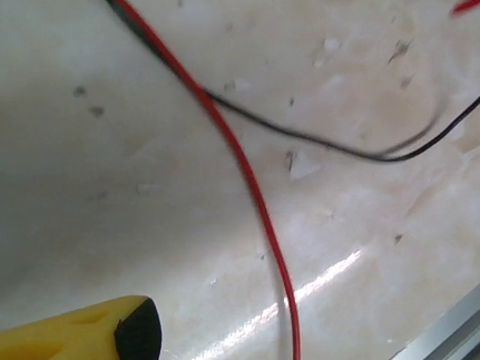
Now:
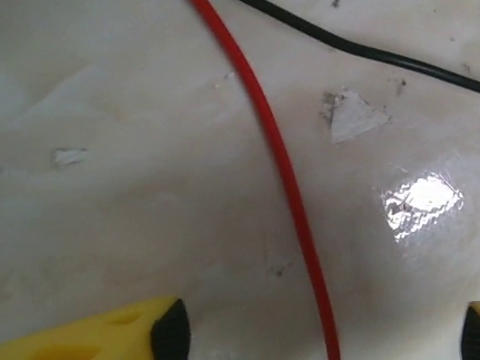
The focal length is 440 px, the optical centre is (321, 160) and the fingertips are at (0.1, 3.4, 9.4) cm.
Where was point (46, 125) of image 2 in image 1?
[134, 168]
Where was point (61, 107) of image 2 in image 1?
[143, 159]
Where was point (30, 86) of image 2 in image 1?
[126, 147]
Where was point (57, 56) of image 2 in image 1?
[141, 130]
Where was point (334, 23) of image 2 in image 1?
[291, 113]
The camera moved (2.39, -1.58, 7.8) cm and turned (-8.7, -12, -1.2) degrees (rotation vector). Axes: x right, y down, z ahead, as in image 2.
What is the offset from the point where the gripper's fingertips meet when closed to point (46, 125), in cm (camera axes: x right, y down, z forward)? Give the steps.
Match in image 1: (134, 168)
Lens distortion: small
With the camera's turn undone = (134, 168) rotated by (8.7, 12, 1.2) degrees = (235, 99)
Shift in x = 235 - 46 = 189 px
Pixels from centre = 235 - 321 = -86 px
Depth = (focal length × move right - pixels from centre × move ahead) / shift = (440 × 2.39 - (-86) × 7.8) / 189 = (1051.6 - (-670.8)) / 189 = 1722.4 / 189 = 9.1 cm
Right of the camera = (x - centre x) × depth / focal length = (46 - 321) × 9.1 / 440 = -5.7 cm
Down from the camera = (y - centre y) × depth / focal length = (125 - 160) × 9.1 / 440 = -0.7 cm
Offset = (right, down, depth) - fingertips = (-5.7, -0.7, 9.1) - (0.1, 3.4, 9.4) = (-5.8, -4.1, -0.3) cm
Between the fingers? no
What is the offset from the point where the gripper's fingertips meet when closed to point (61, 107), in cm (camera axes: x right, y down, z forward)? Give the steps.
Match in image 1: (143, 159)
Lens distortion: small
With the camera's turn undone = (143, 159) rotated by (8.7, 12, 1.2) degrees = (243, 91)
Shift in x = 243 - 61 = 182 px
Pixels from centre = 243 - 321 = -78 px
Depth = (focal length × move right - pixels from centre × move ahead) / shift = (440 × 2.39 - (-78) × 7.8) / 182 = (1051.6 - (-608.4)) / 182 = 1660 / 182 = 9.1 cm
Right of the camera = (x - centre x) × depth / focal length = (61 - 321) × 9.1 / 440 = -5.4 cm
Down from the camera = (y - centre y) × depth / focal length = (107 - 160) × 9.1 / 440 = -1.1 cm
Offset = (right, down, depth) - fingertips = (-5.4, -1.1, 9.1) - (0.1, 3.4, 9.4) = (-5.5, -4.5, -0.3) cm
Between the fingers? no
